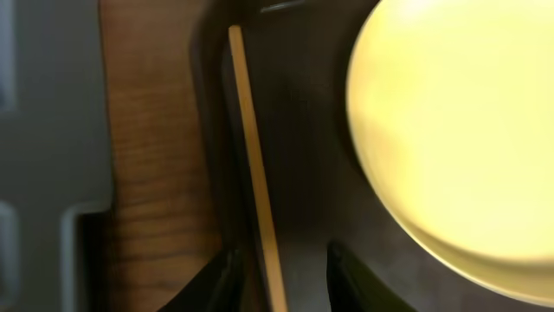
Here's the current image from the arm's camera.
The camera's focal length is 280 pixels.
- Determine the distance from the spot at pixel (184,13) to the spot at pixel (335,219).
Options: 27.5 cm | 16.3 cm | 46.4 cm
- 16.3 cm
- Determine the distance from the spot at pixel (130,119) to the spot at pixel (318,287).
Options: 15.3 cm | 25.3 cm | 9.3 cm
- 15.3 cm
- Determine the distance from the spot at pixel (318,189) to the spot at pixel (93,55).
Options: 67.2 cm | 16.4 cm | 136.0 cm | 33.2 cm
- 16.4 cm
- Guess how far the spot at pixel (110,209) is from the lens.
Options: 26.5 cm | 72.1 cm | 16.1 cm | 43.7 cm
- 16.1 cm
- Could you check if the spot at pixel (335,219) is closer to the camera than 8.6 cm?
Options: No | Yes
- No
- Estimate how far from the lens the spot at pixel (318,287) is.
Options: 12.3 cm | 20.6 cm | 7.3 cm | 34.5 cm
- 7.3 cm
